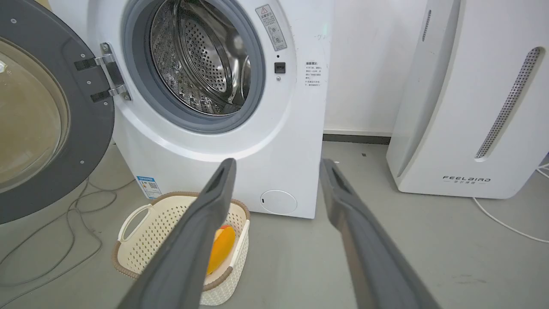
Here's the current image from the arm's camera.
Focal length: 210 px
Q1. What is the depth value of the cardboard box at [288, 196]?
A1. not in view

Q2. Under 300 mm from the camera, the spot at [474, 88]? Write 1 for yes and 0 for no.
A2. 0

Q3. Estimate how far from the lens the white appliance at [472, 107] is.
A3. 527 mm

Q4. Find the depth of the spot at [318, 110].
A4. 451 mm

